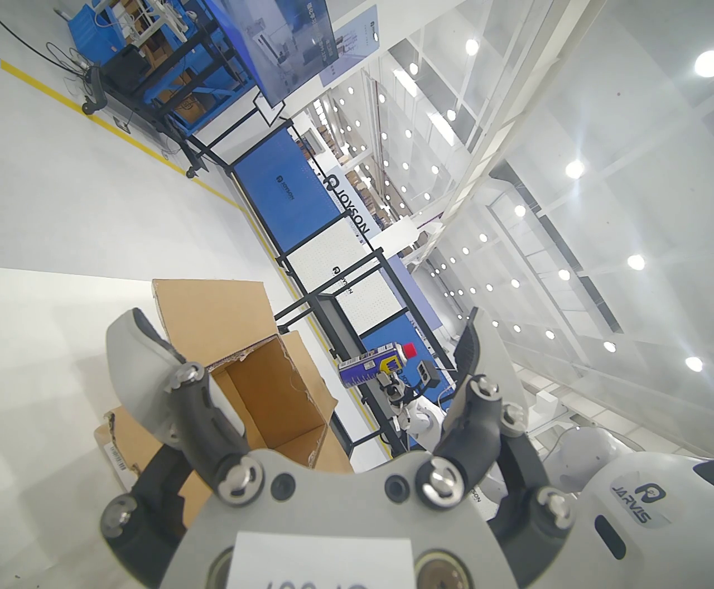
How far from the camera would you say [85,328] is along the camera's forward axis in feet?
1.251

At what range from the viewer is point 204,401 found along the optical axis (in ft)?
0.254

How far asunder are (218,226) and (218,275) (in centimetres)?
72.6

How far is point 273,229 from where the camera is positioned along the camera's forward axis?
3.448 m

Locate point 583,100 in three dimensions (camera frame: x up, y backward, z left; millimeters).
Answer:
(2756, -3369, -3365)

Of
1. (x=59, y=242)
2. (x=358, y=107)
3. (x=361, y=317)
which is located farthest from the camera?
(x=358, y=107)

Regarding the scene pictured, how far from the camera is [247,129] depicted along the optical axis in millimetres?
3263

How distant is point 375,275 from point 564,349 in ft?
17.119

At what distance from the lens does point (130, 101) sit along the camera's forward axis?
75.40 inches

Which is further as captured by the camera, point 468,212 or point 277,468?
point 468,212

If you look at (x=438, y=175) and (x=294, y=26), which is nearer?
(x=294, y=26)

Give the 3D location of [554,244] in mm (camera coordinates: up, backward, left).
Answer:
(986, -4663, -3851)

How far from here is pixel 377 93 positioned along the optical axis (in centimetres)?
504.9

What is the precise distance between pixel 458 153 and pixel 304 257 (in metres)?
3.599

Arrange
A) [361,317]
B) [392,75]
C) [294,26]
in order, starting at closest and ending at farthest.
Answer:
[294,26]
[361,317]
[392,75]

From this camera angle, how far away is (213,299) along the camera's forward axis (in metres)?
0.392

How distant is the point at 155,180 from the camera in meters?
1.916

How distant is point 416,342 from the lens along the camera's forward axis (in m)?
3.064

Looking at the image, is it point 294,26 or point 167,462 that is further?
point 294,26

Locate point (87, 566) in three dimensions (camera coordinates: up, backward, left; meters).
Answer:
(-0.265, -0.223, 0.251)

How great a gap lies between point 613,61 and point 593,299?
3.609 m

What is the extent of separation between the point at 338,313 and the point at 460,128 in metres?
4.865

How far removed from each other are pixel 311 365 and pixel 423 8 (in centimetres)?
423.3
